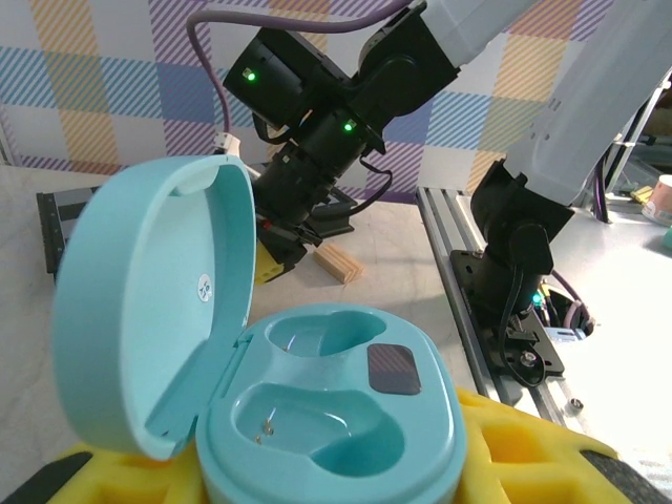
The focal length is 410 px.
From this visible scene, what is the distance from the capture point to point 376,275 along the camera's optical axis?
0.489 metres

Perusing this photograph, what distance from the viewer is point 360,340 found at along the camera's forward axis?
0.092 metres

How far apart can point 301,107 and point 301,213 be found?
0.291 ft

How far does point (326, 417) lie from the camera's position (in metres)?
0.064

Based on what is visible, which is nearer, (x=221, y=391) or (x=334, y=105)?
(x=221, y=391)

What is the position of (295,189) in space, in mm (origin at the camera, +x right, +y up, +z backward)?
(-29, 54, -350)

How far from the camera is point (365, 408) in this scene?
0.063 metres

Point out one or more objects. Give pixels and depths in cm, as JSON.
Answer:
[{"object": "open charging case", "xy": [347, 363], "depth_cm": 7.2}]

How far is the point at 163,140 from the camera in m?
0.699

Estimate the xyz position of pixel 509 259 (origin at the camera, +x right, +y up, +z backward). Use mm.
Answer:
(168, -6, -383)

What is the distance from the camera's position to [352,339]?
0.092 metres

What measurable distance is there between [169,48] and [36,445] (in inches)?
22.10

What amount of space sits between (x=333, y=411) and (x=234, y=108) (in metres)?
0.672

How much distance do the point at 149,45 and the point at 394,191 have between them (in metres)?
0.453

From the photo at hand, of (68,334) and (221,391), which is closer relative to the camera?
(68,334)

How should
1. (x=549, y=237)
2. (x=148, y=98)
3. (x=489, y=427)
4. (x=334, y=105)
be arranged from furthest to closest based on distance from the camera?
(x=148, y=98) → (x=549, y=237) → (x=334, y=105) → (x=489, y=427)

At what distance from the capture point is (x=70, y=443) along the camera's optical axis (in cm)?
28.5

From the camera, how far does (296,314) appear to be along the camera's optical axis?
0.299 ft
